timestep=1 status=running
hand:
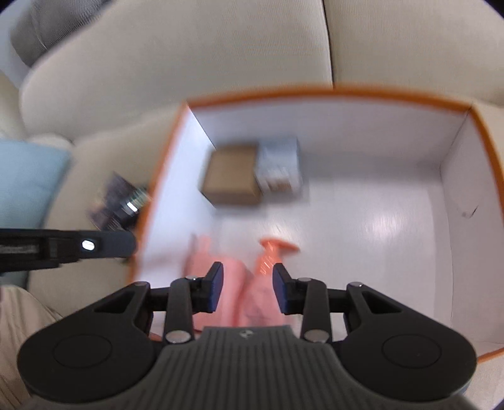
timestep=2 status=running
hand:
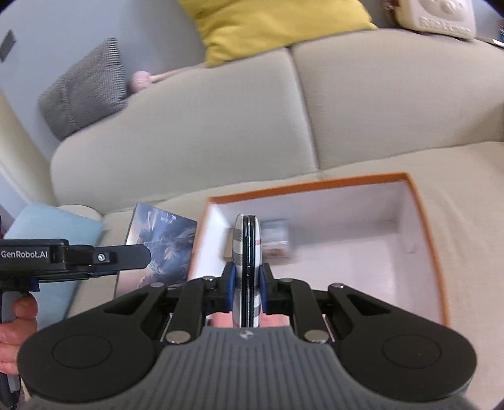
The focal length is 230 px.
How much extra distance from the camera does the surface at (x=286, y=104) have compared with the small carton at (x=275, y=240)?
The surface at (x=286, y=104) is farther by 3.4 inches.
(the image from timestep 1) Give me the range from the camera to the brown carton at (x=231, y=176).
I'd estimate 9.5 inches.
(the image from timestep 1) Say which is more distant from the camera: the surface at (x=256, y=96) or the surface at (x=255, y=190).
the surface at (x=255, y=190)
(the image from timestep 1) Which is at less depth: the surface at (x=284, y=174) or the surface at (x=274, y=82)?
That would be the surface at (x=284, y=174).
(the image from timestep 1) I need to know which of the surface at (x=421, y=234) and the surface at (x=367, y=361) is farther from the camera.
The farther one is the surface at (x=421, y=234).
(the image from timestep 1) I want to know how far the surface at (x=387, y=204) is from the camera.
It's 8.8 inches away.
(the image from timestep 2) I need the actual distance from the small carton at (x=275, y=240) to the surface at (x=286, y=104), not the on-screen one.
11.0 inches or so.
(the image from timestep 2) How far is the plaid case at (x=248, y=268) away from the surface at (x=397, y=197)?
About 11.9 inches apart.
